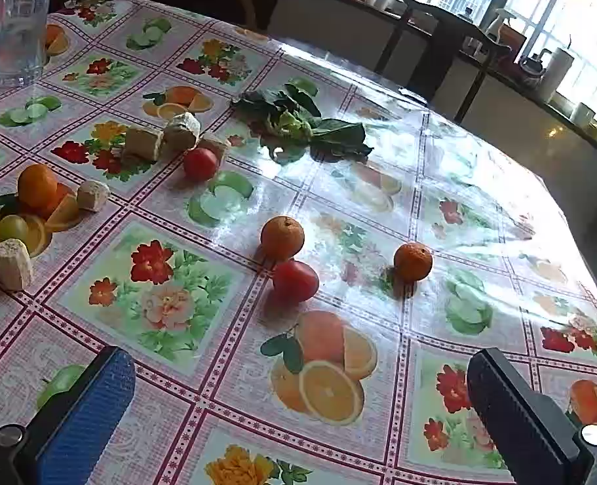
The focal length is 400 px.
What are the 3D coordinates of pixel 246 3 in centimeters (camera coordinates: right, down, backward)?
(-23.0, -105.7, -155.5)

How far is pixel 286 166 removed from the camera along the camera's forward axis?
42.8 cm

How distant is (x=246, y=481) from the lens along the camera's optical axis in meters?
0.192

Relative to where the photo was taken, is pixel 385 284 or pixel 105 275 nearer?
pixel 105 275

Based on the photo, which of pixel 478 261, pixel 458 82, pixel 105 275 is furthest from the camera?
pixel 458 82

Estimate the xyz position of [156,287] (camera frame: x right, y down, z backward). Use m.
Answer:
(-0.098, 0.031, -0.266)

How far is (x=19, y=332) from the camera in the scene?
0.200 meters

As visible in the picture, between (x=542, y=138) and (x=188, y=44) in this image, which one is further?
(x=542, y=138)

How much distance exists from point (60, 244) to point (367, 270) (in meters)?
0.255

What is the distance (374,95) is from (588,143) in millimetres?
1392

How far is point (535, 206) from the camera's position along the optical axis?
536mm

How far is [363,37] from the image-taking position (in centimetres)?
149.0

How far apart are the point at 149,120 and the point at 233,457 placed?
1.165 feet

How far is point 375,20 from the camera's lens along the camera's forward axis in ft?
4.732

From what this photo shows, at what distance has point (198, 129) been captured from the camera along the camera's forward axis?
0.388 m

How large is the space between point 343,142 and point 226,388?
336 millimetres

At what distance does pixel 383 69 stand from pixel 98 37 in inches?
46.93

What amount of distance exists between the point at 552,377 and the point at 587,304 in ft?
0.500

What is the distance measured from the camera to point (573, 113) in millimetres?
1368

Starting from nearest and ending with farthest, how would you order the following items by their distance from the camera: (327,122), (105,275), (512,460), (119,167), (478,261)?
1. (512,460)
2. (105,275)
3. (119,167)
4. (478,261)
5. (327,122)

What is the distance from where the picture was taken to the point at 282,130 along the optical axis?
45.0 cm

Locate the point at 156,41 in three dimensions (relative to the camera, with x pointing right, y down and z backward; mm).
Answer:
(-208, -292, -510)

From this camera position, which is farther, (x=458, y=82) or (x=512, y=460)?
(x=458, y=82)
